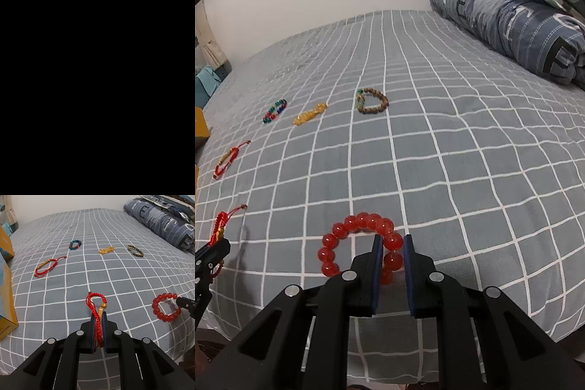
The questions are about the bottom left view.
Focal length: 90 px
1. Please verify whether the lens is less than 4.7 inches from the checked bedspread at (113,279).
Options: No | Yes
No
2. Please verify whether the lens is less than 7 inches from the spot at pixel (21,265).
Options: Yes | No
No
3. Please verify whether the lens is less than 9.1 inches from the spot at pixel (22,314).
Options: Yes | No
Yes
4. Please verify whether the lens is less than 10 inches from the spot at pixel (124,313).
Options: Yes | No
Yes
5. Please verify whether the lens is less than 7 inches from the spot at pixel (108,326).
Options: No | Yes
Yes
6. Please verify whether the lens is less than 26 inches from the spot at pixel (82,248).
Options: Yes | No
Yes
